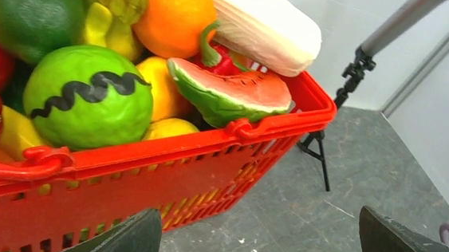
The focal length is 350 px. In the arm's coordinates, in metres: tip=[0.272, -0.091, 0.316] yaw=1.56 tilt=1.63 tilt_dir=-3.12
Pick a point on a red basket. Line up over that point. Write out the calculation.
Red basket: pixel (9, 212)
Going straight down, the gripper lands: below the picture
Error right in the picture ≈ -0.128 m
Error up in the picture ≈ 0.052 m
Picture right, in the arm's axes = (cos(yaw), sin(yaw)) = (cos(1.56), sin(1.56)) = (0.011, 1.000)
Picture up, in the arm's axes = (-sin(yaw), cos(yaw)) = (-1.000, 0.011)
Move = error right × picture right + error up × picture up = -0.128 × (0.011, 1.000) + 0.052 × (-1.000, 0.011) = (-0.053, -0.127) m
Goal = tip + move = (0.272, -0.091) + (-0.053, -0.127) = (0.219, -0.218) m
Length of the move = √((-0.053)² + (-0.127)²) = 0.138 m
Lined up before moving (within 0.02 m)? 0.138 ≥ 0.02, so no
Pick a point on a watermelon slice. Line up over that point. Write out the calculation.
Watermelon slice: pixel (249, 95)
Going straight down, the gripper lands: below the picture
Error right in the picture ≈ 0.016 m
Error up in the picture ≈ 0.178 m
Picture right, in the arm's axes = (cos(yaw), sin(yaw)) = (cos(1.56), sin(1.56)) = (0.011, 1.000)
Picture up, in the arm's axes = (-sin(yaw), cos(yaw)) = (-1.000, 0.011)
Move = error right × picture right + error up × picture up = 0.016 × (0.011, 1.000) + 0.178 × (-1.000, 0.011) = (-0.178, 0.018) m
Goal = tip + move = (0.272, -0.091) + (-0.178, 0.018) = (0.094, -0.073) m
Length of the move = √((-0.178)² + 0.018²) = 0.179 m
Lined up before moving (within 0.02 m)? 0.179 ≥ 0.02, so no
